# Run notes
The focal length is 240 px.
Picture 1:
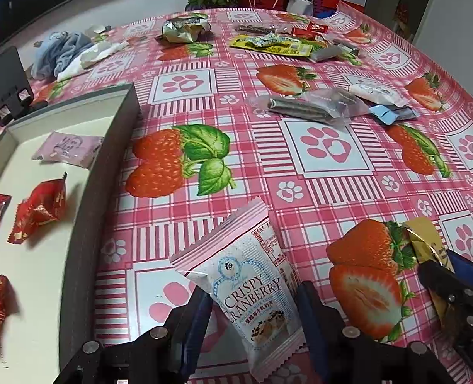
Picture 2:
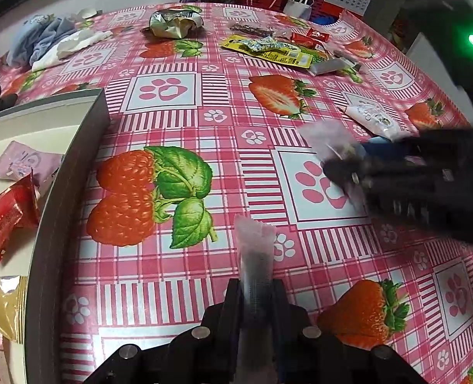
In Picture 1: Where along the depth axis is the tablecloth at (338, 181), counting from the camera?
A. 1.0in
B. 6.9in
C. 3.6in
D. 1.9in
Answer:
B.
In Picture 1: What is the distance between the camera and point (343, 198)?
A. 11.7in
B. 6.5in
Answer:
B.
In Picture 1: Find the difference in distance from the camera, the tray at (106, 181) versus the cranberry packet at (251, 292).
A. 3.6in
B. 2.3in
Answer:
B.
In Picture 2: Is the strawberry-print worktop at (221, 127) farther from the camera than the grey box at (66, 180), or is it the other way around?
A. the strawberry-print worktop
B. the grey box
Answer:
A.
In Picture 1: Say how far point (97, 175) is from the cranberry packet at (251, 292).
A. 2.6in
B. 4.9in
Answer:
B.
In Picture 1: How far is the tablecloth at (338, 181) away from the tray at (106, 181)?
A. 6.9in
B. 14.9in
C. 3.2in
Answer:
A.
